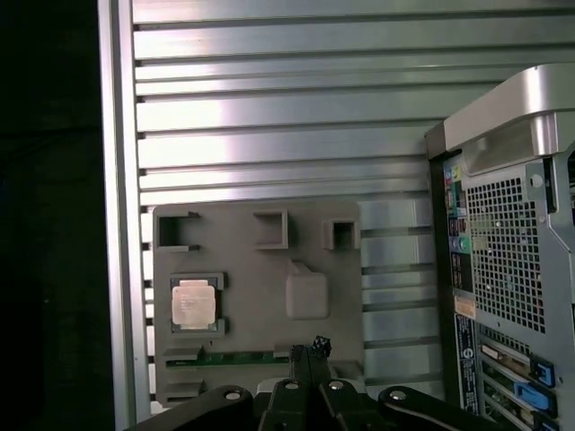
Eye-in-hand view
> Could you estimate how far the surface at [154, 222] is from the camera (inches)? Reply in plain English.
Measured from the camera, the surface at [154, 222] is 13.2 inches away.
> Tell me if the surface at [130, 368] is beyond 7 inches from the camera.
yes
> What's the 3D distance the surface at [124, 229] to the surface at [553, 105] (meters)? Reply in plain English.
The surface at [124, 229] and the surface at [553, 105] are 0.386 meters apart.
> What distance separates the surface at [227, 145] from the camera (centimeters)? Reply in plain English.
The distance between the lens and the surface at [227, 145] is 38.4 centimeters.
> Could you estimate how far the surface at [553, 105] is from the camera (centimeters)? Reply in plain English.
Measured from the camera, the surface at [553, 105] is 22.0 centimeters away.
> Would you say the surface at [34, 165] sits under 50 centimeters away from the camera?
no
